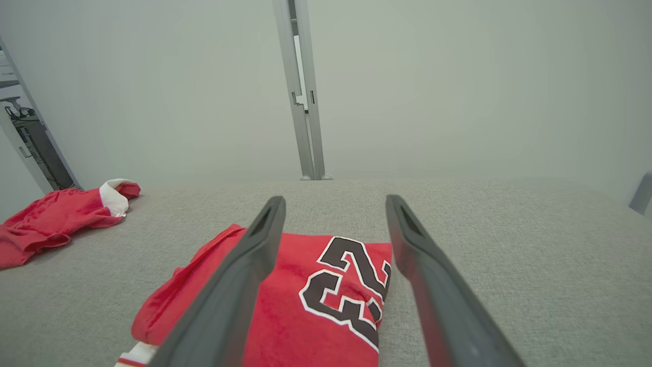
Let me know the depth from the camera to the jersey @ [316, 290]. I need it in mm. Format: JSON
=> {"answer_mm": 205}
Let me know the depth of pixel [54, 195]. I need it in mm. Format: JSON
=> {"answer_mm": 488}
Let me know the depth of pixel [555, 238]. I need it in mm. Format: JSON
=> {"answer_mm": 286}
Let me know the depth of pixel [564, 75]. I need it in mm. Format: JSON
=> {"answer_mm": 581}
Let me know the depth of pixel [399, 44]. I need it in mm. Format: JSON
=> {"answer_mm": 612}
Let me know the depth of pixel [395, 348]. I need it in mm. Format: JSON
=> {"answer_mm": 197}
